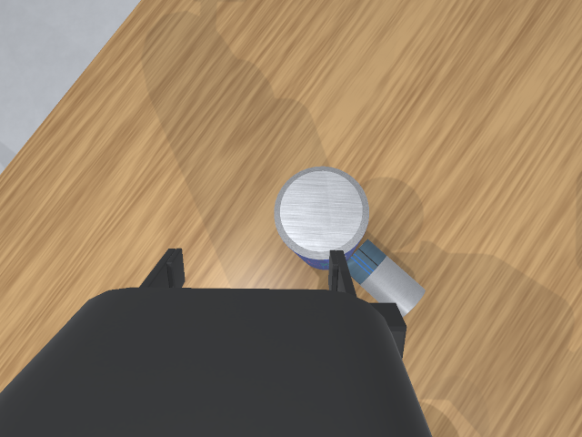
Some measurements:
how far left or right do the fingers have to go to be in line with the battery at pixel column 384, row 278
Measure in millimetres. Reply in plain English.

The horizontal offset in the image from the tool tip to the battery at pixel column 384, row 278 is 87mm to the right.

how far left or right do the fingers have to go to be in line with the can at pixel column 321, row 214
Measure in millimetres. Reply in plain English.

The horizontal offset in the image from the tool tip to the can at pixel column 321, row 214 is 32mm to the right.

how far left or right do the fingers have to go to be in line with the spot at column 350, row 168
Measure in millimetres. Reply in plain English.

The horizontal offset in the image from the tool tip to the spot at column 350, row 168 is 69mm to the right.

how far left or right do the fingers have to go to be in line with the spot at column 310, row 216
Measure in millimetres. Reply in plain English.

The horizontal offset in the image from the tool tip to the spot at column 310, row 216 is 26mm to the right.

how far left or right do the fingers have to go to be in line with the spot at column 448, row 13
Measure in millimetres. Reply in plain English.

The horizontal offset in the image from the tool tip to the spot at column 448, row 13 is 166mm to the right.

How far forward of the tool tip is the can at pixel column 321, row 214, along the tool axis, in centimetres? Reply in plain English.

In the gripper's forward direction, the gap from the tips to the can at pixel column 321, row 214 measures 4.3cm.

